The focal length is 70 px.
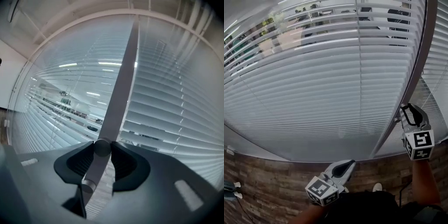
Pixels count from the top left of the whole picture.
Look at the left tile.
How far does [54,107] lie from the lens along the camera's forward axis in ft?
0.670

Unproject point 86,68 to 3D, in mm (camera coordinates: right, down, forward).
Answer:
(-89, -161, 206)

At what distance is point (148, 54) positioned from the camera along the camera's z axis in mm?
163

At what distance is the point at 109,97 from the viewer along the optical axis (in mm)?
176

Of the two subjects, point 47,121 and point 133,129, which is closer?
point 133,129

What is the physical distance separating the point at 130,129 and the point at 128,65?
0.486 ft

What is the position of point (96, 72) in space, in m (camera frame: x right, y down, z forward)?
(-0.048, -0.128, 0.192)

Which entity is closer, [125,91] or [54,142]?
[125,91]

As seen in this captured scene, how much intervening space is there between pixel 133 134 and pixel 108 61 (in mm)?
226

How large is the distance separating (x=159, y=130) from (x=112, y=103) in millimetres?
117

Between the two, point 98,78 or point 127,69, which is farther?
point 98,78

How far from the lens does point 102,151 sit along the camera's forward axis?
10.0 centimetres

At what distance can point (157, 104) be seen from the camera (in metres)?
0.139

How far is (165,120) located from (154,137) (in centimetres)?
4.6

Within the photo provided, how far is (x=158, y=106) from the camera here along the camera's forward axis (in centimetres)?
13.8

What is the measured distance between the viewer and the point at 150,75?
0.152 metres

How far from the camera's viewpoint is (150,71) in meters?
0.153
